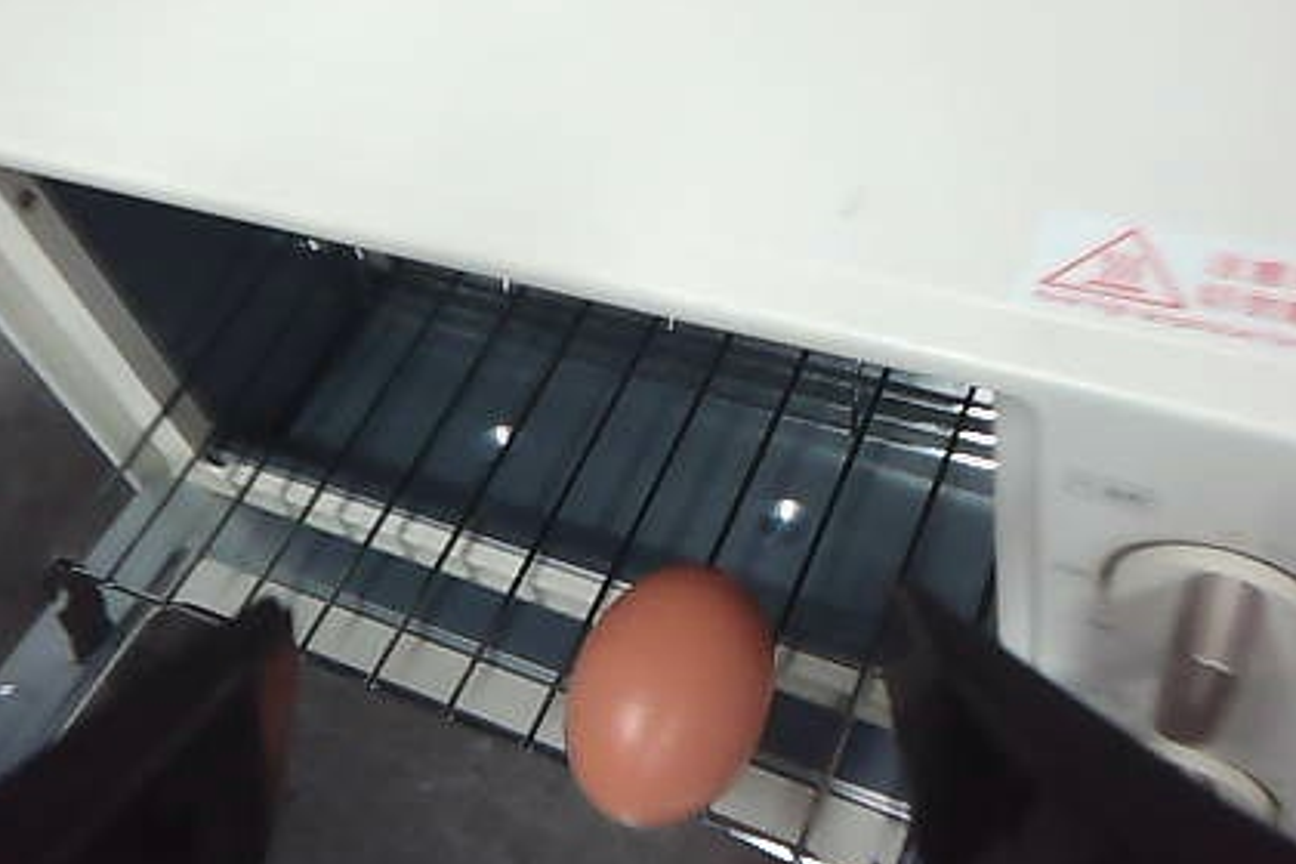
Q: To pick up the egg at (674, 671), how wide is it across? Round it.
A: About 5 centimetres
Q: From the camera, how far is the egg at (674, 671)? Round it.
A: About 31 centimetres
